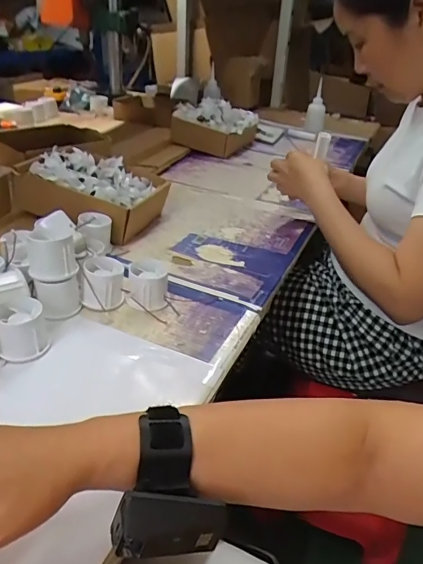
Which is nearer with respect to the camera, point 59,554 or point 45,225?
point 59,554

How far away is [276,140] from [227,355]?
3.306ft

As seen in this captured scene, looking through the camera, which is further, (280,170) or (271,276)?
(280,170)

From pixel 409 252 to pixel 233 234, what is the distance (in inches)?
11.97

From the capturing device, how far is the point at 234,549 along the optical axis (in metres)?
0.542

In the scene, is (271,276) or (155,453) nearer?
(155,453)

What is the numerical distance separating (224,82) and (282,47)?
28.5cm

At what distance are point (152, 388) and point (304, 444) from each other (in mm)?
213

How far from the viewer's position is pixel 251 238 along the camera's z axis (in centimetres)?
80.5

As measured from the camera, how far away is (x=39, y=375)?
0.486 metres

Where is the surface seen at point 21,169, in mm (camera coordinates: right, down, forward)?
(-310, -184, 729)

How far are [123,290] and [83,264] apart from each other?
0.061 m

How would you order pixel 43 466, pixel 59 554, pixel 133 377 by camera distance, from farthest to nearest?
pixel 133 377 > pixel 59 554 > pixel 43 466

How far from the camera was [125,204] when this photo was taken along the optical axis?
770mm

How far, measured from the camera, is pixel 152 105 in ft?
4.764

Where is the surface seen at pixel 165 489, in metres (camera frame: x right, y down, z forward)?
(-0.030, 0.135, 0.290)

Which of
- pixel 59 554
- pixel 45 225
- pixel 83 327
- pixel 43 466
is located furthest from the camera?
pixel 45 225

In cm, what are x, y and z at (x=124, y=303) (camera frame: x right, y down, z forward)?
(-11.4, 2.8, 59.0)

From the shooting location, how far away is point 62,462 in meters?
0.276

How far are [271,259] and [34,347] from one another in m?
0.396

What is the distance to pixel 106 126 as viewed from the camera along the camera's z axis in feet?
4.387

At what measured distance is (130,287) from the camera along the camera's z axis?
0.580 meters

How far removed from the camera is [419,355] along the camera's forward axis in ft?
2.514
